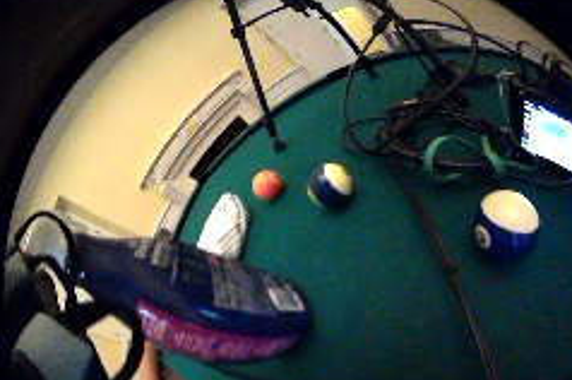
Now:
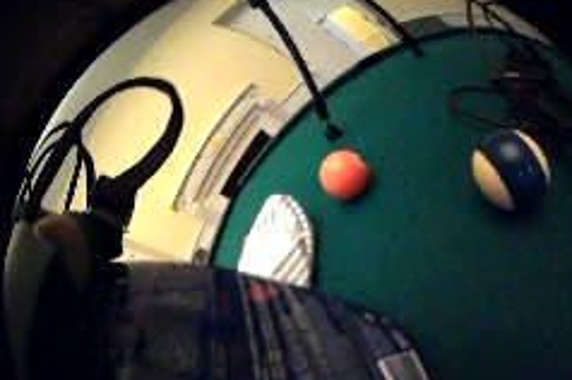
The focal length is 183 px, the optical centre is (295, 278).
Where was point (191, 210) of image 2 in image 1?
[159, 189]
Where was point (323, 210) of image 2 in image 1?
[255, 205]
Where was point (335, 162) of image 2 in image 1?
[261, 178]
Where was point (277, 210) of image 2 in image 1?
[227, 203]
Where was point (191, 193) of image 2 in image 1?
[161, 172]
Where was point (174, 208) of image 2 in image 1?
[142, 186]
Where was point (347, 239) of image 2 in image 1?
[264, 225]
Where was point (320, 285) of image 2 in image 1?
[245, 254]
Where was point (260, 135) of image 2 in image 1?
[238, 120]
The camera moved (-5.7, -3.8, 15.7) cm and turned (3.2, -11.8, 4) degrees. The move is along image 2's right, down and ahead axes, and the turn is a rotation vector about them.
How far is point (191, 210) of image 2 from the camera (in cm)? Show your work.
In image 1: (159, 189)
Lens distortion: too large to triangulate
Depth ≈ 256.6 cm
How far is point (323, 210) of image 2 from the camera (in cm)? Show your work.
In image 1: (255, 205)
Lens distortion: small
Without the rotation = (255, 205) rotated by (-3.2, 11.8, -4) degrees = (289, 220)
Disparity in x = 289 - 323 = -34 px
Pixels from centre = 289 - 295 = -6 px
Depth = (focal length × move right - pixels from centre × move ahead) / disparity = (183 × (-5.7) - (-6) × 15.7) / (-34) = (-1043.1 - (-94.2)) / (-34) = -948.9 / (-34) = 27.9 cm
